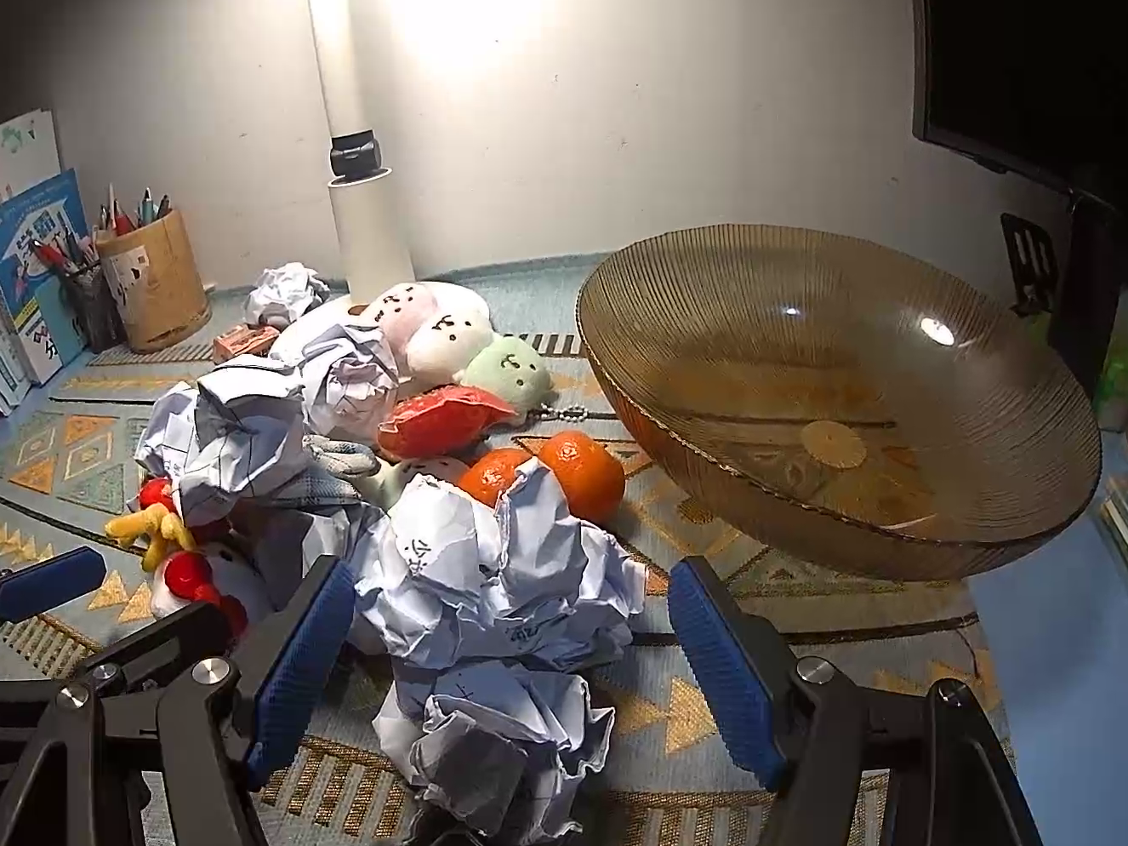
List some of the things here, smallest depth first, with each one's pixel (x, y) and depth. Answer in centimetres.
crumpled white paper: [507, 749]; 10.3 cm
crumpled white paper: [444, 579]; 11.1 cm
crumpled white paper: [228, 439]; 13.8 cm
plush toy: [166, 531]; 14.9 cm
plush toy: [440, 421]; 19.8 cm
crumpled white paper: [349, 375]; 24.1 cm
brown glass bowl: [843, 403]; 25.9 cm
plush toy: [509, 368]; 26.8 cm
plush toy: [441, 349]; 27.2 cm
plush toy: [399, 312]; 28.1 cm
plush toy: [449, 296]; 37.3 cm
crumpled white paper: [281, 295]; 37.4 cm
wooden pen holder: [156, 287]; 38.8 cm

